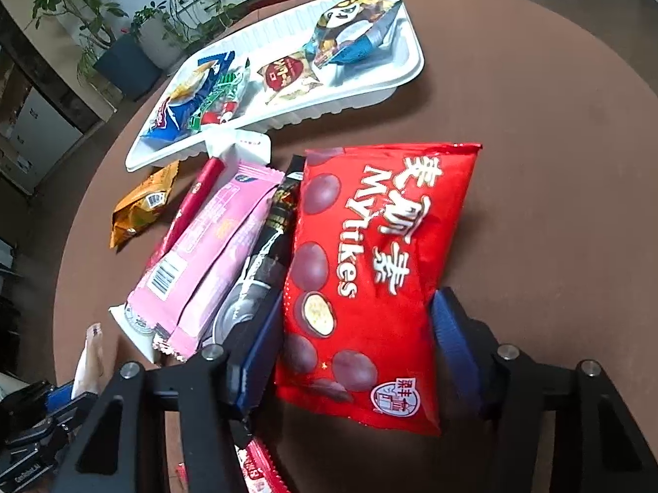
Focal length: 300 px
1. Suppose the pink packet near (x=165, y=289) gets flicked horizontally so it crosses the whole picture before leaving. Does it go right or left?
right
2. Which vertical rule-of-thirds line is the pink packet near (x=165, y=289) farther from: left or right?
right
